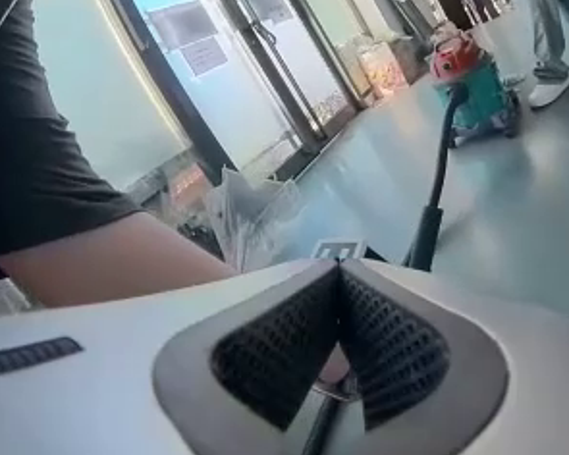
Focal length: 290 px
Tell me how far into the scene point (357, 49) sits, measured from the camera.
Approx. 258.9 centimeters
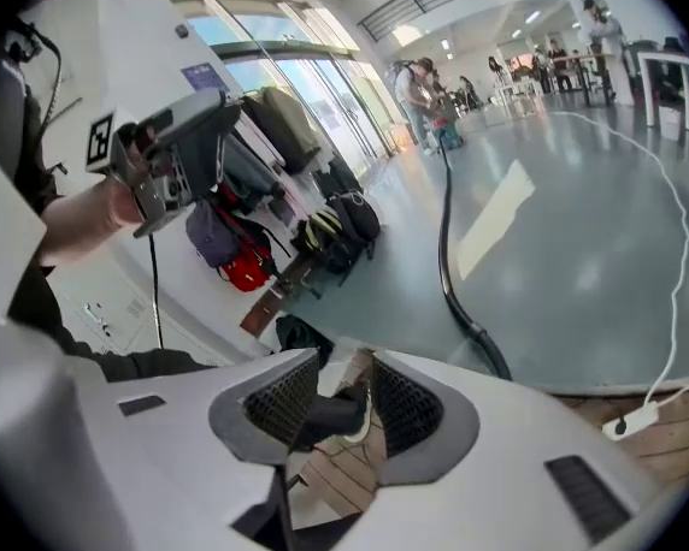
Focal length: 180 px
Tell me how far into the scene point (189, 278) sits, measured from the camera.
Approx. 108.7 centimeters
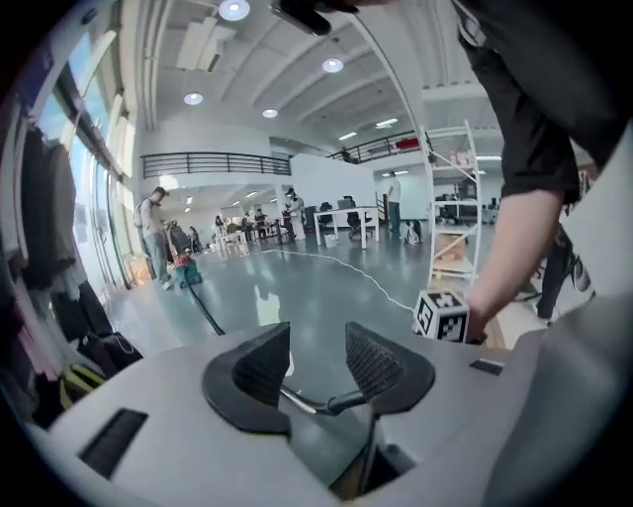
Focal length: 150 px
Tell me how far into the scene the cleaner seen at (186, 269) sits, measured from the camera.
Approx. 177.3 centimeters
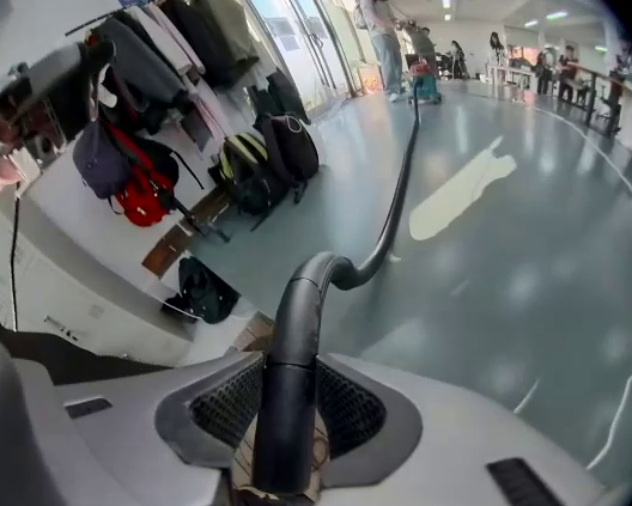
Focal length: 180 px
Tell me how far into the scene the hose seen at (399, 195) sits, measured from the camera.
Approx. 73.5 centimeters
